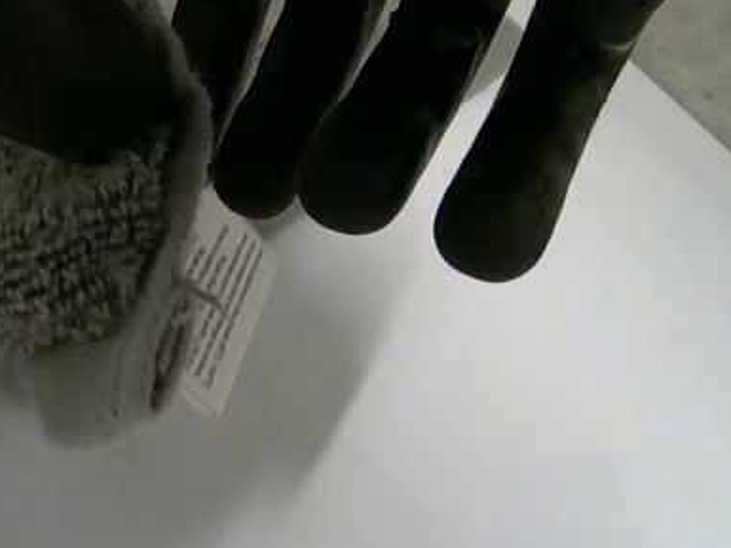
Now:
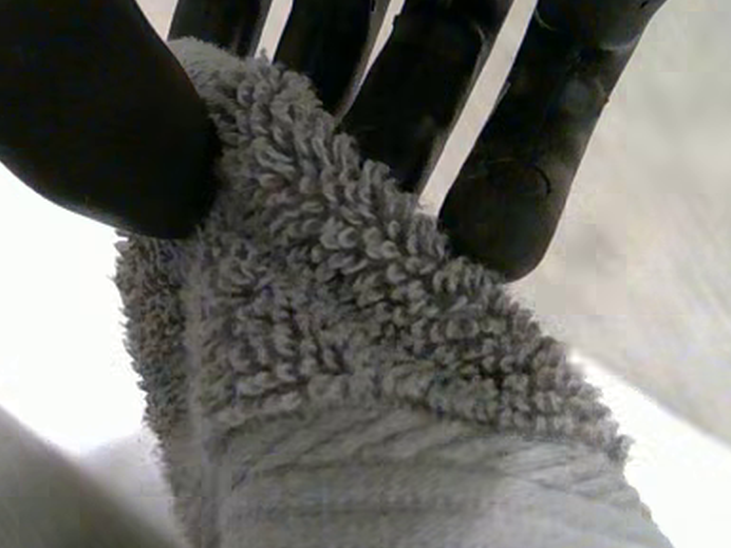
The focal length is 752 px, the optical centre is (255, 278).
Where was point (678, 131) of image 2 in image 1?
out of view
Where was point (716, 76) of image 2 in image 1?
out of view
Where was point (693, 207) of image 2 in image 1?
out of view
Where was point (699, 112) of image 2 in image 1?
out of view
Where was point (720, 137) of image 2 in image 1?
out of view
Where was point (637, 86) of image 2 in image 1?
out of view
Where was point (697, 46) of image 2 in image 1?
out of view
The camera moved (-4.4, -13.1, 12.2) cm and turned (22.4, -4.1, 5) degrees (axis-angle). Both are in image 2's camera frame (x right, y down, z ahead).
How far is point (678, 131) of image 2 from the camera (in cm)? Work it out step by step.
In image 1: out of view, so can't triangulate
Estimated depth: about 47.4 cm
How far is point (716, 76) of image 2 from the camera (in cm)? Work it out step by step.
In image 1: out of view, so can't triangulate
Estimated depth: about 45.9 cm
